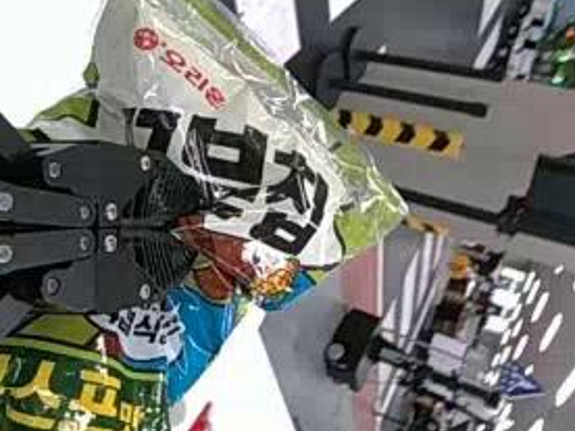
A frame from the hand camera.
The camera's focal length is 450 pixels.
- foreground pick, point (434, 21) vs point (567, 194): Point (567, 194).
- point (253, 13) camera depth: 1.83 m.
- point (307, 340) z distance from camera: 3.49 m.
